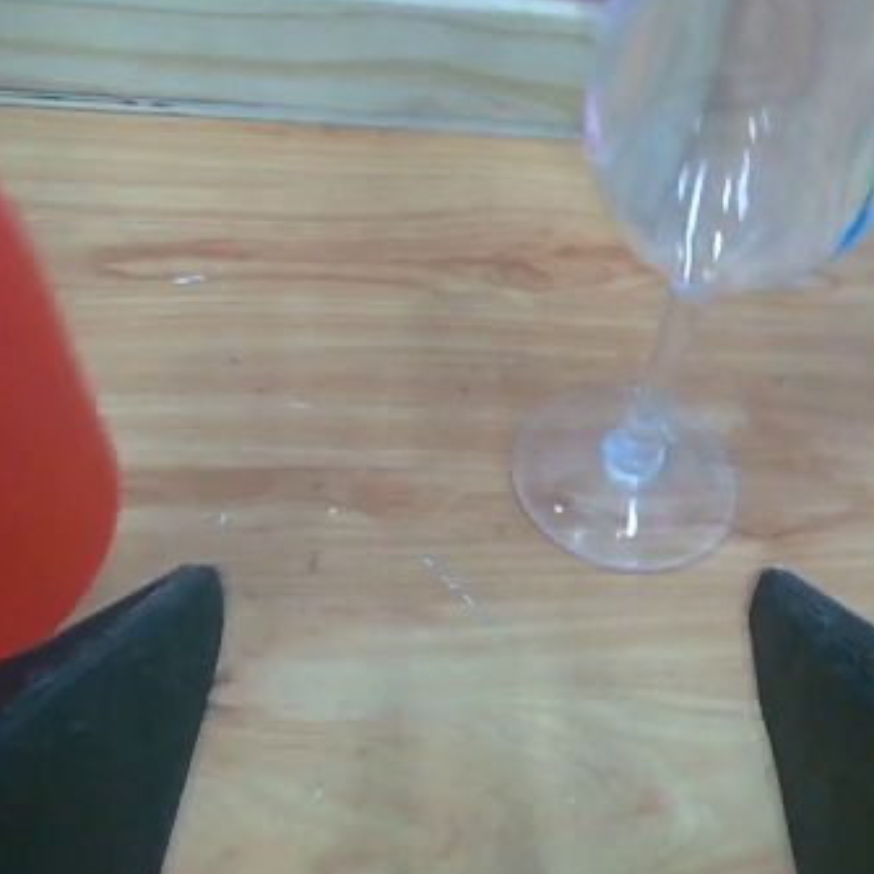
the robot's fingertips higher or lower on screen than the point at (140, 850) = higher
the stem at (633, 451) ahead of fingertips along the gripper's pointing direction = 119 mm
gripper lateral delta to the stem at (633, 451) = right by 39 mm
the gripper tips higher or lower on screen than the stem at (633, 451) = lower
